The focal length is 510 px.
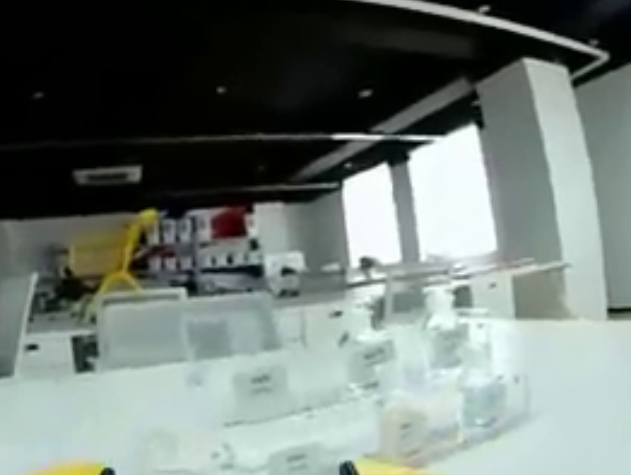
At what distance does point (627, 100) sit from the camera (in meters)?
4.564

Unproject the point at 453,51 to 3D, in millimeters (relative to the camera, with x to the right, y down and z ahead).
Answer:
(1301, -1636, 4285)

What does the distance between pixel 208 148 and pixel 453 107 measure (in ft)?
9.150

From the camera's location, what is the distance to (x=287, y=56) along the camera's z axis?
4.010 metres

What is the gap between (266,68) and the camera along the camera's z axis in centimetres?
416.7

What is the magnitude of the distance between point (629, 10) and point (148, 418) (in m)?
4.931

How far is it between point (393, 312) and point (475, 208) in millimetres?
2950

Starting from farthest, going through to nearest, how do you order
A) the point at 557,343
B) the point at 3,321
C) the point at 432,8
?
the point at 432,8
the point at 3,321
the point at 557,343

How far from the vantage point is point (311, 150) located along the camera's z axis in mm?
5810

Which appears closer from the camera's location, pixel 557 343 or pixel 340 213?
pixel 557 343

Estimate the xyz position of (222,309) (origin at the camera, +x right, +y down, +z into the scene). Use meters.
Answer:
(-0.239, 0.189, 1.304)

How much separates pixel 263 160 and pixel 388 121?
152.4cm

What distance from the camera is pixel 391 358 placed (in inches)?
19.32

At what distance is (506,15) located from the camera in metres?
3.687

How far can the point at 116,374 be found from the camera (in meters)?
1.008

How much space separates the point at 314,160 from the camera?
5928 millimetres

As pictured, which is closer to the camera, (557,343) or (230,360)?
(557,343)
